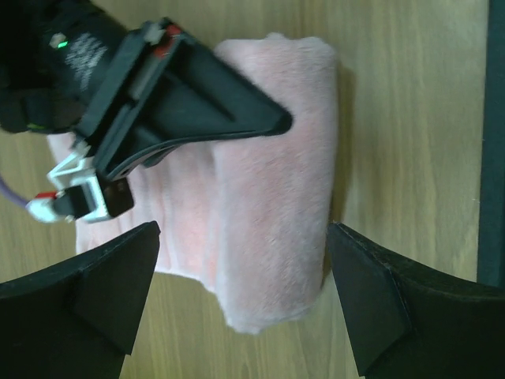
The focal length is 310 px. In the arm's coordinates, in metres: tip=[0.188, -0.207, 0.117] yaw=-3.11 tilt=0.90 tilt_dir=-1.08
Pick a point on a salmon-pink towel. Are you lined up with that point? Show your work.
Salmon-pink towel: pixel (268, 197)
Where the gripper would land if lowered straight down: (283, 212)
Gap right in the image: about -0.010 m
Gap up in the image: about 0.008 m
Image right, in the arm's axes = (cos(yaw), sin(yaw)) = (cos(-3.11), sin(-3.11)) = (-1.000, -0.032)
Image up, in the arm's axes = (-sin(yaw), cos(yaw)) = (0.032, -1.000)
Move = gap right * image right + gap up * image up = -0.010 * (-1.000, -0.032) + 0.008 * (0.032, -1.000) = (0.010, -0.008) m
New position = tip + move = (0.188, -0.207) + (0.010, -0.008) = (0.198, -0.215) m
Distance to move = sqrt(0.010^2 + (-0.008)^2) = 0.013 m
Lined up (within 0.02 m)? 0.013 < 0.02, so yes
